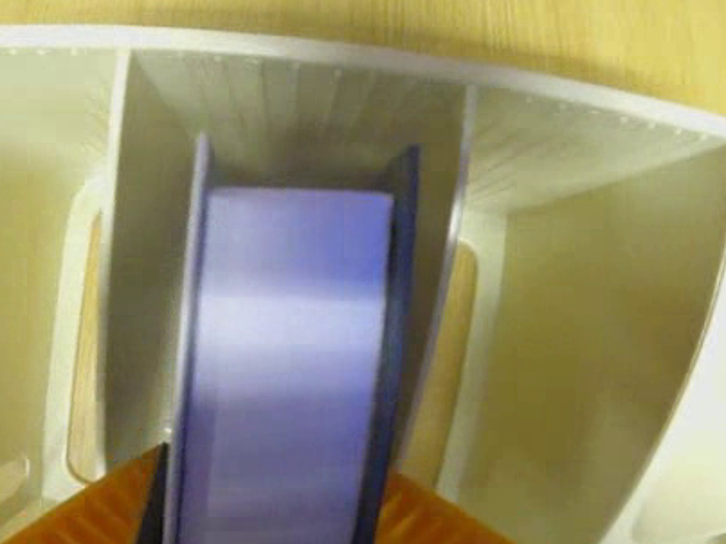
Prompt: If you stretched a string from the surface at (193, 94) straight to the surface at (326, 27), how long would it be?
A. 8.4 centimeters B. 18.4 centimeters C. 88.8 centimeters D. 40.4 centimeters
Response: B

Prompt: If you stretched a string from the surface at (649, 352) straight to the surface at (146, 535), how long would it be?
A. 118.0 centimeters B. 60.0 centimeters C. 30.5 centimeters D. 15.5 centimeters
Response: D

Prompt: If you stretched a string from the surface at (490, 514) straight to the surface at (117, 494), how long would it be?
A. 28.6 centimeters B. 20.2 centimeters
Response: B

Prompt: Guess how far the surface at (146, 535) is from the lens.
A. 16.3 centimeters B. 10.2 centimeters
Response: B

